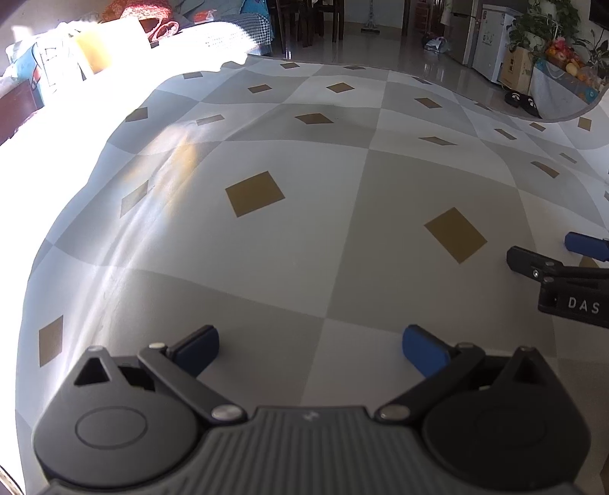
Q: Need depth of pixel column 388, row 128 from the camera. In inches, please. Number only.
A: 14
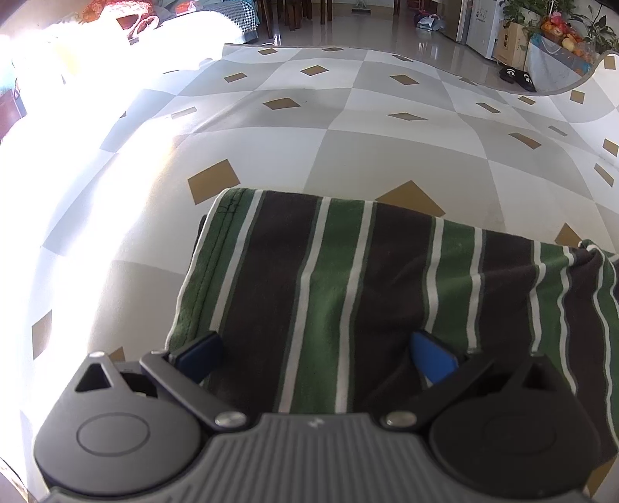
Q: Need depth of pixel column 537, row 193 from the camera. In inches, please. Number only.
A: 9
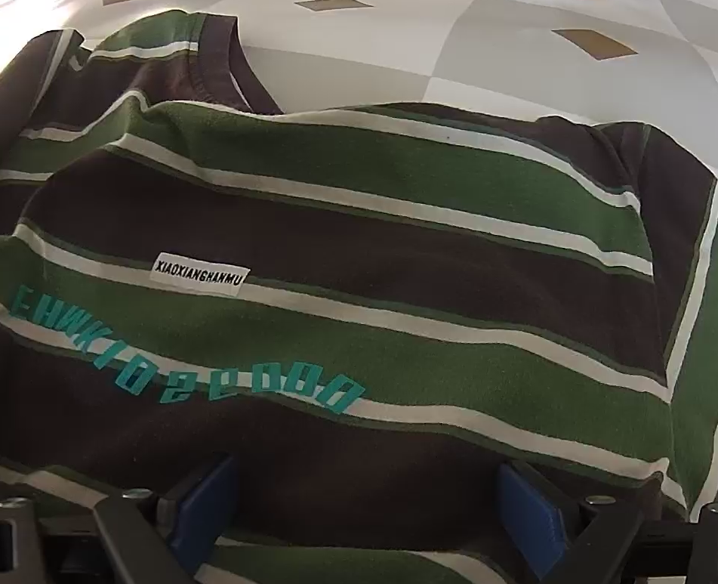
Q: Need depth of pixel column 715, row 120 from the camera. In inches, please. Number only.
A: 11
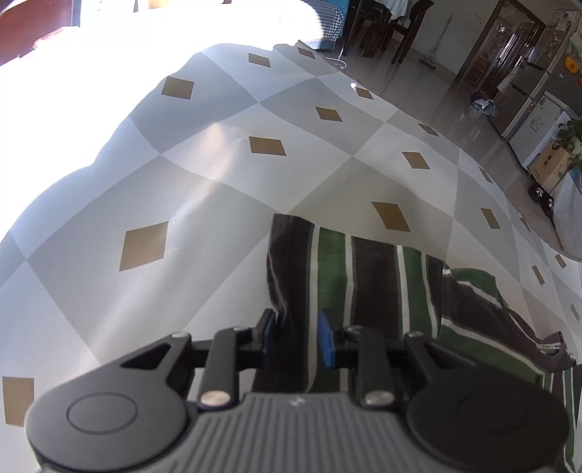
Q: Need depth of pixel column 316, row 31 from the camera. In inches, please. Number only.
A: 50
